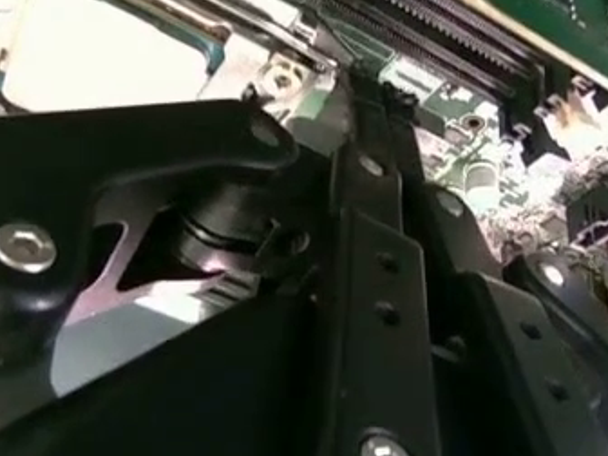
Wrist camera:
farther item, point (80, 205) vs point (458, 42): point (458, 42)
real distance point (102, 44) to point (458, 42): 0.075 metres
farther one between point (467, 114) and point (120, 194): point (467, 114)
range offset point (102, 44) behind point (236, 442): 0.081 metres
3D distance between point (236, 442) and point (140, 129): 0.048 metres
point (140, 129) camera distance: 0.099 metres
